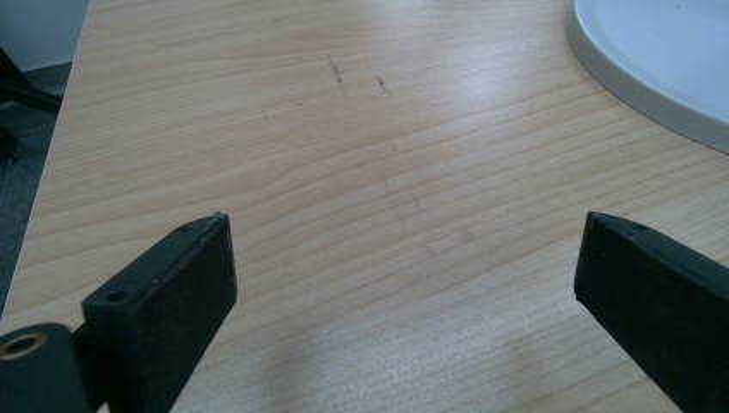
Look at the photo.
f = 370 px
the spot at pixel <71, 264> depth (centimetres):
14.6
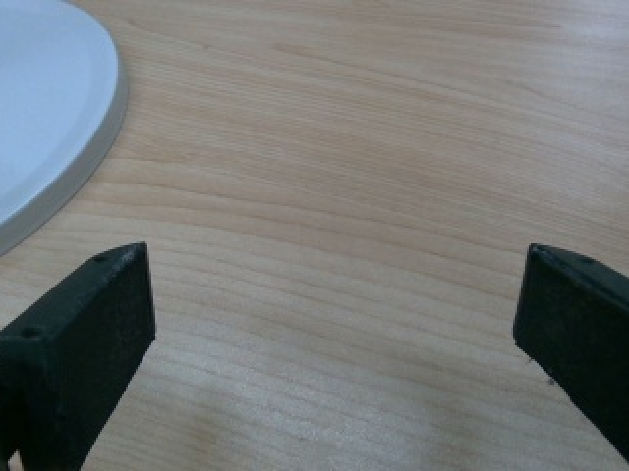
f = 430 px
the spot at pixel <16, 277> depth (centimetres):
14.5
